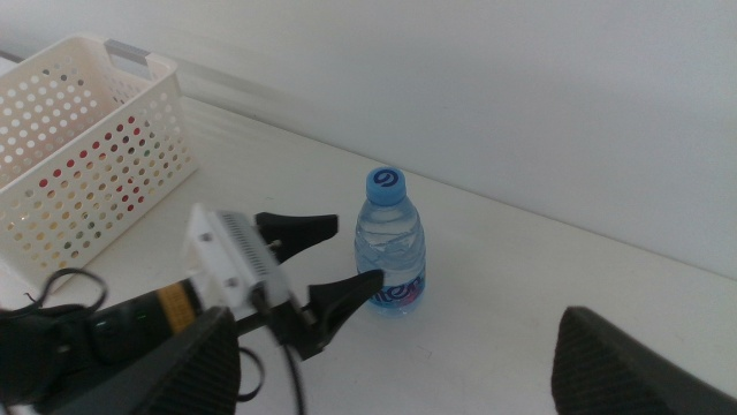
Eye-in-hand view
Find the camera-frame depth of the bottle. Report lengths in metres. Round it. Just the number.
0.43

